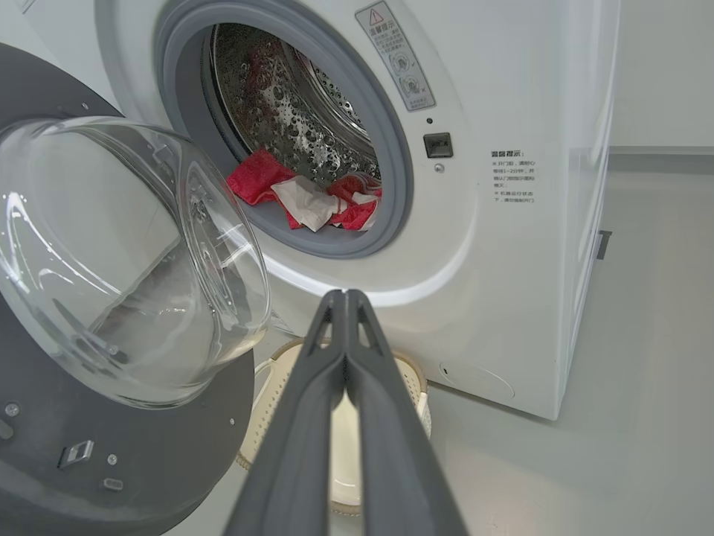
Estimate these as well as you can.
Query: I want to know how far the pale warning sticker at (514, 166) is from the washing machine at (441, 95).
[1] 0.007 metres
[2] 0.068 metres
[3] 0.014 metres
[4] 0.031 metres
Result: 2
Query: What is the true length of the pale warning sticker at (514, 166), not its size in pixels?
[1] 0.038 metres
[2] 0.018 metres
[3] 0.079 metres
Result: 1
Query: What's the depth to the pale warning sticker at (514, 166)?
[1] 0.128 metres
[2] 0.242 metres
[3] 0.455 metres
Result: 2
